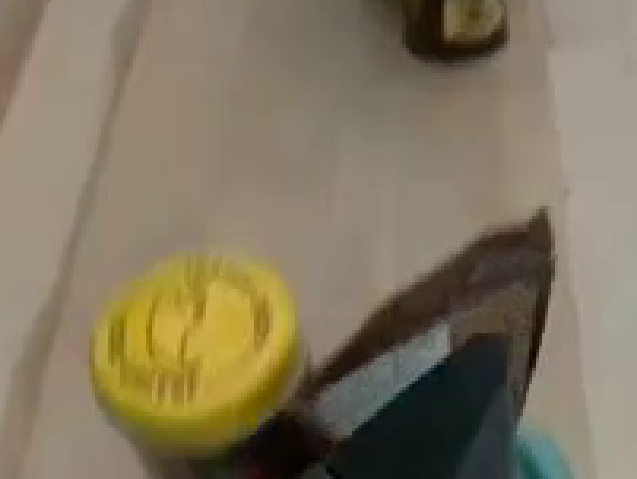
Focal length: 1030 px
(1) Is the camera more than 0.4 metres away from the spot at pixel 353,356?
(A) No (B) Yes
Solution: (A)
